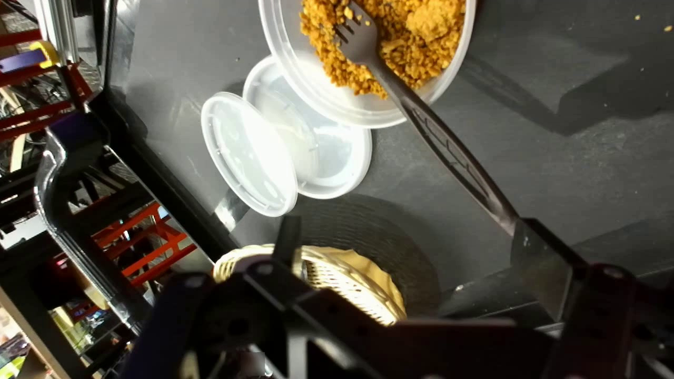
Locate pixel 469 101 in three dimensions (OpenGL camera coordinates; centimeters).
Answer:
(7.6, 5.0, -22.2)

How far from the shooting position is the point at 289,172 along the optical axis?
31.2 cm

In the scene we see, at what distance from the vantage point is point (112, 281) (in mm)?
476

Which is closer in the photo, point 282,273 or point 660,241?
point 282,273

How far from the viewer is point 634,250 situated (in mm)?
211

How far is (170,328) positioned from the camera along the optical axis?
0.088 meters

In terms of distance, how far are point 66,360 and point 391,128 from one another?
2.482 m

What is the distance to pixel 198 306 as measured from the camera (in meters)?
0.096

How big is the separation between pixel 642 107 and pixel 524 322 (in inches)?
5.81

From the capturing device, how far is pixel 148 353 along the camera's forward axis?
0.267ft

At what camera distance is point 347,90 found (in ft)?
0.783

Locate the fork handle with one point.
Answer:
[448,146]

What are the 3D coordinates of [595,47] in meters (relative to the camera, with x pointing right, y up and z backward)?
(0.118, 0.065, -0.177)

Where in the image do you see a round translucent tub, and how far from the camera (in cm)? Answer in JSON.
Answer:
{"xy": [340, 108], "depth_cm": 23.3}

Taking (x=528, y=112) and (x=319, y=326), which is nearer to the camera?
(x=319, y=326)

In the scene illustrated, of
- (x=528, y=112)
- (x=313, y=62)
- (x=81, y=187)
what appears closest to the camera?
(x=528, y=112)

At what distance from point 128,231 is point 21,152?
1070mm

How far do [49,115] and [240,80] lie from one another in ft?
6.861

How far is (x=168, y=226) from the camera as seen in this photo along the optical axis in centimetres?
224.7
